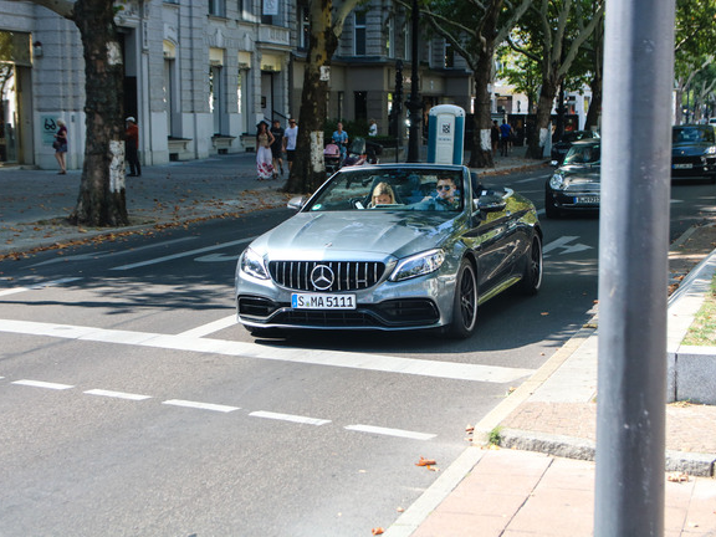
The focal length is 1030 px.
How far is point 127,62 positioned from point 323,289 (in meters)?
28.9

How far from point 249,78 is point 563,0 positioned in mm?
14893

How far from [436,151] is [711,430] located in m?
28.5

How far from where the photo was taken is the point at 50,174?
2963 cm

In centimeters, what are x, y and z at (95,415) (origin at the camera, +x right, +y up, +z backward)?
(-166, -93, -653)

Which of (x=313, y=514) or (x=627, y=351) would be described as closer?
(x=627, y=351)

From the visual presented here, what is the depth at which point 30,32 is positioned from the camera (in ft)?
103

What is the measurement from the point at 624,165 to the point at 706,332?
398cm

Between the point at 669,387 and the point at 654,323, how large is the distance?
125 inches

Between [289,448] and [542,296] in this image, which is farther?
[542,296]

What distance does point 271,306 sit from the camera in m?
8.41

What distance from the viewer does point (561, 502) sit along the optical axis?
189 inches

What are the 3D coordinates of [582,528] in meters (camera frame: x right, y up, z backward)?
(0.98, -1.14, -4.50)

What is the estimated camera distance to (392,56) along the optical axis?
6104cm

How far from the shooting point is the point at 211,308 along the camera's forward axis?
10.3m

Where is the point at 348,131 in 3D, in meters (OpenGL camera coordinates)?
(-0.41, 6.08, -45.76)

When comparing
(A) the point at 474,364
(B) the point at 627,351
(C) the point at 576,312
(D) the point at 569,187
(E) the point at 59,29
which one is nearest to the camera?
(B) the point at 627,351

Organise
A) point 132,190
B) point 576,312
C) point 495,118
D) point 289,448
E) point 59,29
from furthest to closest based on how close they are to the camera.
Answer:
point 495,118 > point 59,29 > point 132,190 > point 576,312 > point 289,448

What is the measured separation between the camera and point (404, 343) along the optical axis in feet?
28.3

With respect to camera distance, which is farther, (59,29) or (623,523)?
(59,29)

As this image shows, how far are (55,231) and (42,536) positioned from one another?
13.2 meters

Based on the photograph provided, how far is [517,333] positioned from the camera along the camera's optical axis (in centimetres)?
906

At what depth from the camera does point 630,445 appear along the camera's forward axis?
3.27 metres
